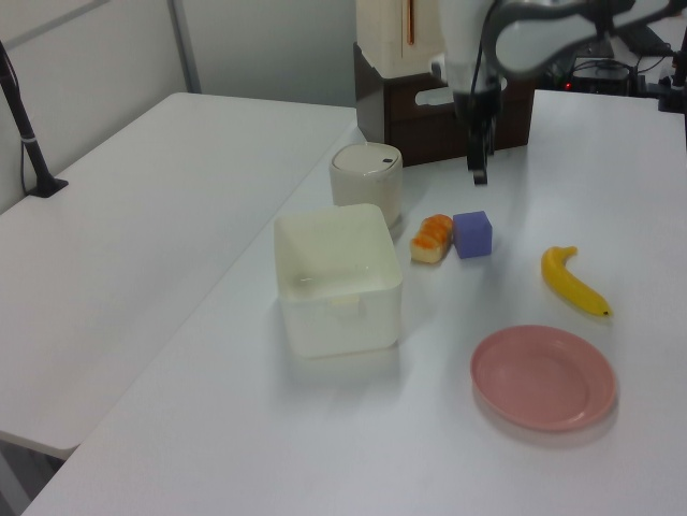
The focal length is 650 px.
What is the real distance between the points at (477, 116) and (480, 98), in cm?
3.2
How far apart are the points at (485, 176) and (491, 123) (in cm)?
8.9
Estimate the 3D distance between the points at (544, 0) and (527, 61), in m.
0.082
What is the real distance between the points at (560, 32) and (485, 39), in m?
0.096
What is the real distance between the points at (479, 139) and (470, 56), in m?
0.129
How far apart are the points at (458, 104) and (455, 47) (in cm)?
10.0
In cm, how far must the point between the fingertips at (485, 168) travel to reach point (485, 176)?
5.3
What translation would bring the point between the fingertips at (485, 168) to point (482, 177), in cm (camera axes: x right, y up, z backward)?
-1.7, -2.3, 5.3
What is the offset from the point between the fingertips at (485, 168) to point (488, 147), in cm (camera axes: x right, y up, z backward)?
-1.1, 2.3, 7.4
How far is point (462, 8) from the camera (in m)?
0.921
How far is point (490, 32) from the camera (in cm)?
86.0
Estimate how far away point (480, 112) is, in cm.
102.8
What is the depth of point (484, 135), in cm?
105.7
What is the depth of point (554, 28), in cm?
82.5
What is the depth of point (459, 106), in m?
1.042
